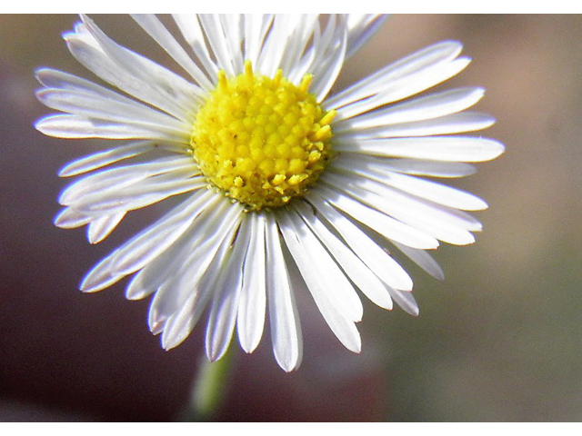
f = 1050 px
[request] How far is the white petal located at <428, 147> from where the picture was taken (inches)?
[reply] 1.7 inches
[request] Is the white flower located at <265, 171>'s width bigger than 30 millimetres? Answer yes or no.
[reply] no
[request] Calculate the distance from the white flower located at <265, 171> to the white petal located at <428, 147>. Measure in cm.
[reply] 0.7 centimetres
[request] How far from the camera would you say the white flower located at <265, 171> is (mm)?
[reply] 42 millimetres
